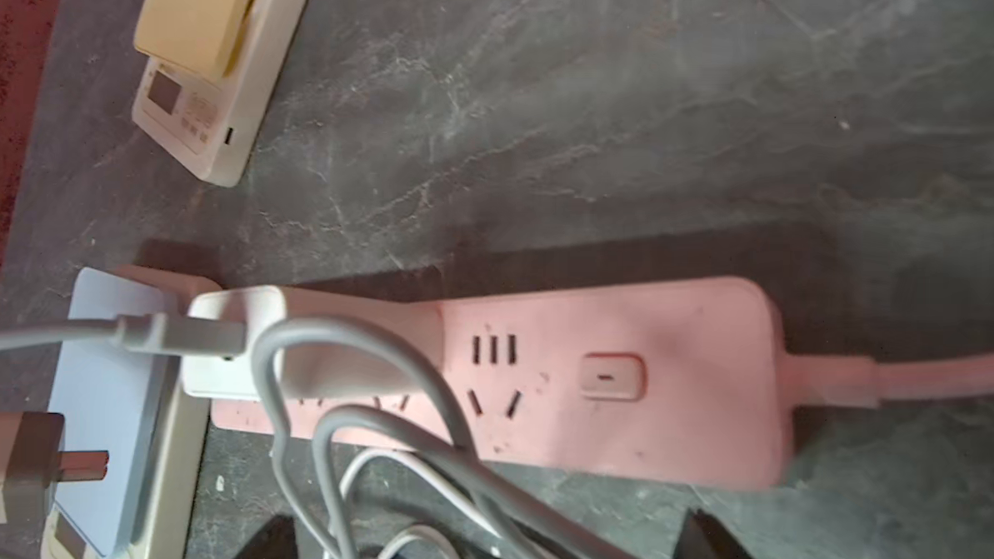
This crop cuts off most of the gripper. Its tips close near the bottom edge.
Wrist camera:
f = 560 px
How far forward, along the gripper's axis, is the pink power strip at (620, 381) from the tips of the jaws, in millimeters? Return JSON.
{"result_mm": 48}
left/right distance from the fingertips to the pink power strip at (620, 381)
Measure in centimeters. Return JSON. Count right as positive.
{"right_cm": 3.4}
